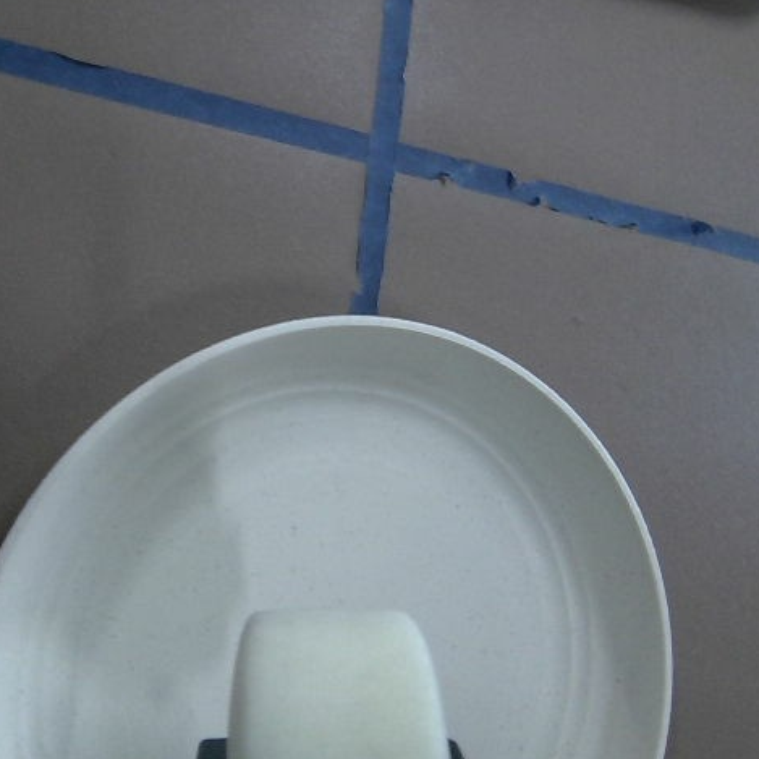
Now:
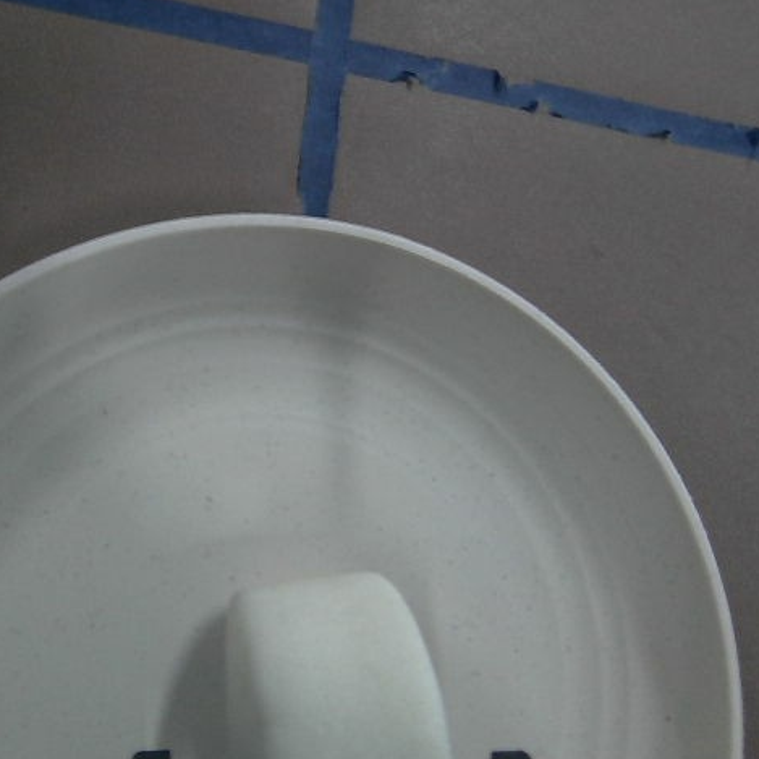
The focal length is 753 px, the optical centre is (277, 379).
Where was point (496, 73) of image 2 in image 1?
[509, 173]
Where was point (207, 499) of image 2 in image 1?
[292, 526]
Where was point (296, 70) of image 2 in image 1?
[357, 168]
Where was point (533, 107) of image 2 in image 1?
[536, 202]
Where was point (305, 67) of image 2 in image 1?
[363, 166]
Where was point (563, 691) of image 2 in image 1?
[544, 662]
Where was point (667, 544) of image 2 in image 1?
[625, 556]
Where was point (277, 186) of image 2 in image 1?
[342, 269]
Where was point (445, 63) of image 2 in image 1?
[471, 164]
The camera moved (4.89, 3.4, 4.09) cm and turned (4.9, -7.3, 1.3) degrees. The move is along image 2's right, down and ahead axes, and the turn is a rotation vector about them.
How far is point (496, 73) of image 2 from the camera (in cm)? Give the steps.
Same point in image 1: (509, 173)
Lens distortion: small
Corrected for the turn = (509, 173) rotated by (-4.9, 7.3, -1.3) degrees = (609, 226)
Shift in y = 226 - 73 = 153 px
Pixels from centre = 226 - 379 = -153 px
Depth = (focal length * move down - pixels from centre * move ahead) / shift = (753 * 3.4 - (-153) * 4.09) / 153 = (2560.2 - (-625.77)) / 153 = 3185.97 / 153 = 20.8 cm
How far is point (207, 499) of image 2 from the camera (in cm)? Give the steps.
Same point in image 1: (292, 526)
Lens distortion: small
Corrected for the turn = (292, 526) rotated by (-4.9, 7.3, -1.3) degrees = (394, 595)
Shift in x = 394 - 207 = 187 px
Pixels from centre = 394 - 277 = 117 px
Depth = (focal length * move right - pixels from centre * move ahead) / shift = (753 * 4.89 - 117 * 4.09) / 187 = (3682.17 - 478.53) / 187 = 3203.64 / 187 = 17.1 cm
